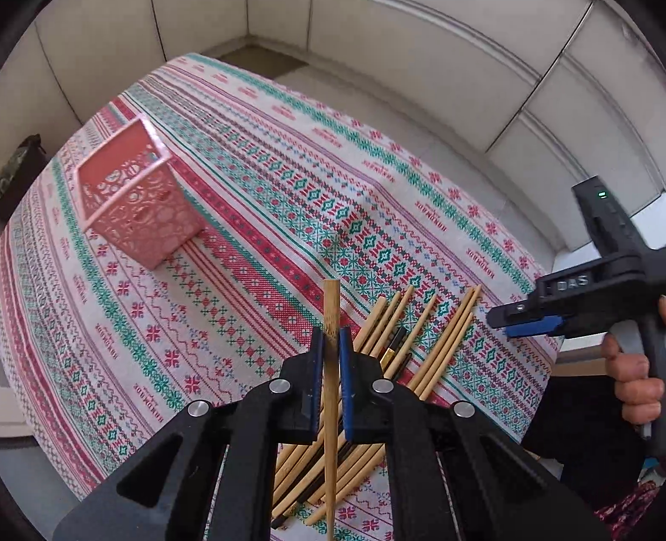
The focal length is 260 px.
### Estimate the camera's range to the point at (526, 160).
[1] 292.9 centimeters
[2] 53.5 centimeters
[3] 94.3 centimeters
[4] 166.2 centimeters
[2] 53.5 centimeters

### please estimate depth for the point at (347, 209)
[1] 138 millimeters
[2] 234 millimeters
[2] 234 millimeters

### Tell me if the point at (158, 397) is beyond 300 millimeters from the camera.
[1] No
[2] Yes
[1] No

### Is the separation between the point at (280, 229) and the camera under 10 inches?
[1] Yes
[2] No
[1] Yes

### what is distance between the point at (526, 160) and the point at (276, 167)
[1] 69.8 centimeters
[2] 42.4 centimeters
[1] 69.8 centimeters

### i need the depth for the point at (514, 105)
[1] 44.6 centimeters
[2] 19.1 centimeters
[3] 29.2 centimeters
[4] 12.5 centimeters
[1] 44.6 centimeters

